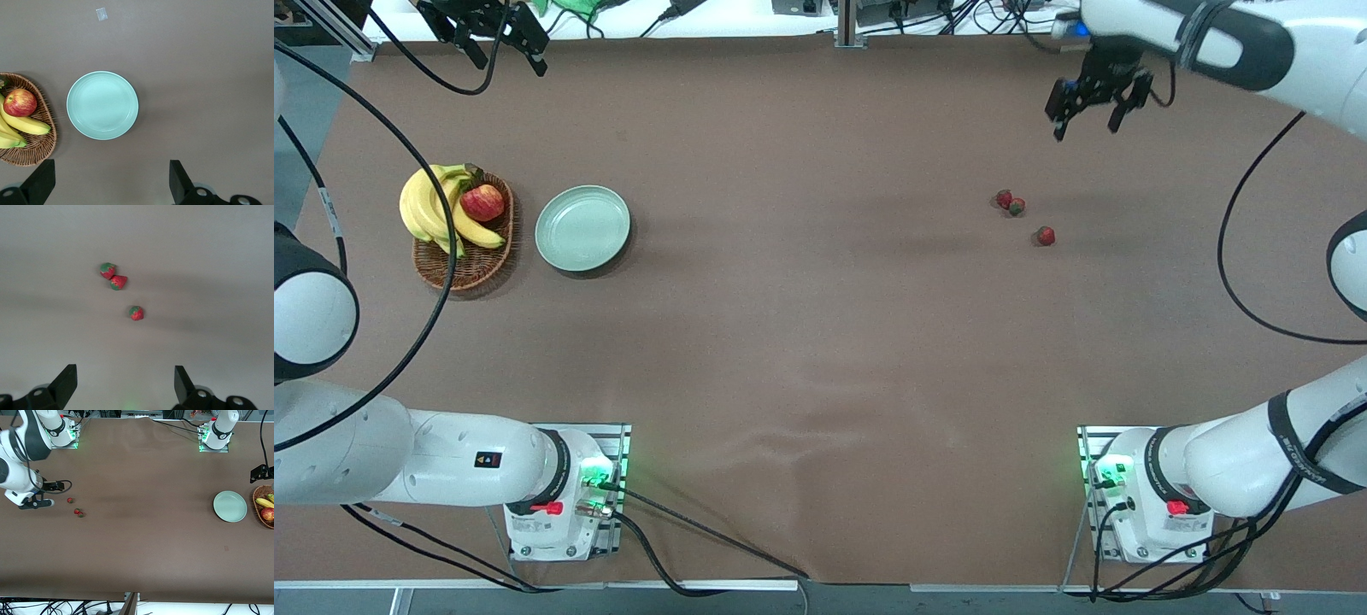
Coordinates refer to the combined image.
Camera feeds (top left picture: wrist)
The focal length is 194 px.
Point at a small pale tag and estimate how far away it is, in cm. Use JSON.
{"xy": [102, 14], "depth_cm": 50.9}
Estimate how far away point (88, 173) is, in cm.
60.5
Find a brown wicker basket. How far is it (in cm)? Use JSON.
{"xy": [39, 151], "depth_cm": 56.9}
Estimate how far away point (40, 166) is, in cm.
13.5
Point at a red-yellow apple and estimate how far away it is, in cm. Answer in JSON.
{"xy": [20, 102], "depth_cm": 47.9}
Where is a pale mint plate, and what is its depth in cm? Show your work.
Pixel: (103, 105)
Edges: (66, 105), (138, 105)
Size in the image = 138 - 66 = 72 px
True size ≈ 19.9 cm
Depth = focal length · true size / size in the image = 194 · 19.9 / 72 = 53.6 cm
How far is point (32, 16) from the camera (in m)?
0.51
